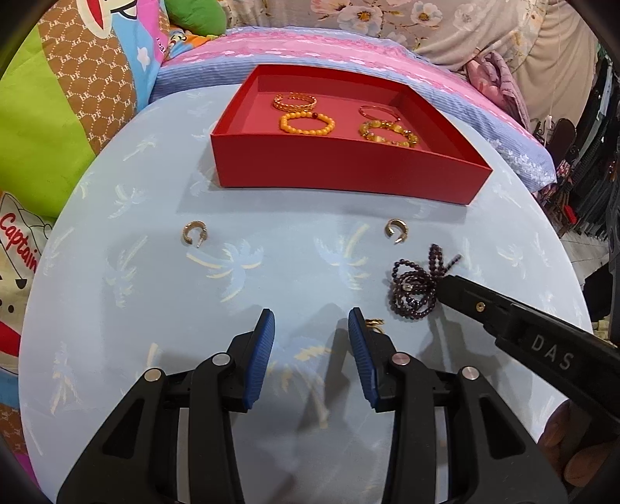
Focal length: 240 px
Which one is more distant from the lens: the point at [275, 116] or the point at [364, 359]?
the point at [275, 116]

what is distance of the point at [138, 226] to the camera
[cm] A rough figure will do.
15 cm

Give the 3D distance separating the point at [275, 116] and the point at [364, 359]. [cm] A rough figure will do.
27 cm

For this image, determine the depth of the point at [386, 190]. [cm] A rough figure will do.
19 cm

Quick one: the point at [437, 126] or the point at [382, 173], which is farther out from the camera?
the point at [437, 126]

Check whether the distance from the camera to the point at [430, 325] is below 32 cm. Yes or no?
yes

